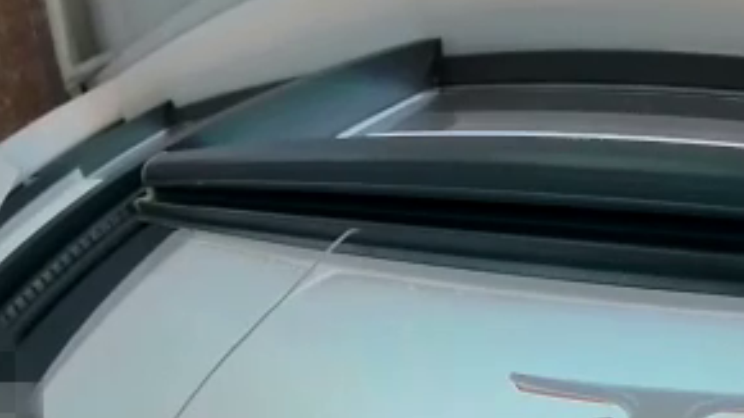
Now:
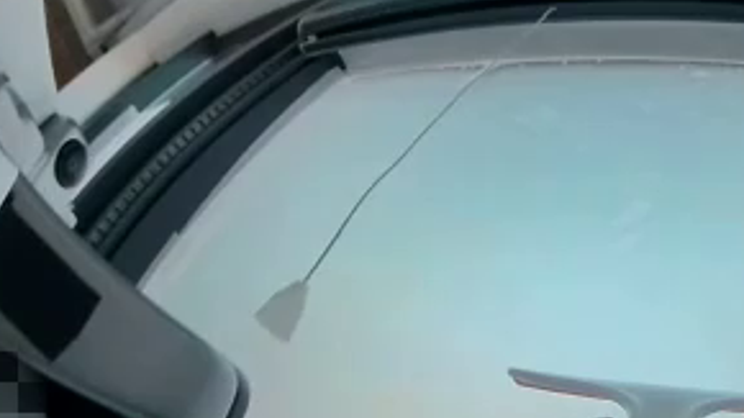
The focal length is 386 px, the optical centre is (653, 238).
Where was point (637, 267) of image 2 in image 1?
out of view
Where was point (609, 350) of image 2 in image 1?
out of view
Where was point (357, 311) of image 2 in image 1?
out of view
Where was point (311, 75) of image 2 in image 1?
[153, 237]
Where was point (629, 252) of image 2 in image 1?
out of view
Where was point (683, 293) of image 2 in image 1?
out of view
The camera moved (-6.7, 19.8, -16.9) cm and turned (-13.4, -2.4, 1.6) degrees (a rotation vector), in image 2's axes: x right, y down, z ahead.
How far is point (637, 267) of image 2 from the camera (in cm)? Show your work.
In image 1: out of view, so can't triangulate
Depth by eye ≈ 24.3 cm
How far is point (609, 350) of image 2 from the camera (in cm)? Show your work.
In image 1: out of view, so can't triangulate
Depth by eye ≈ 20.6 cm
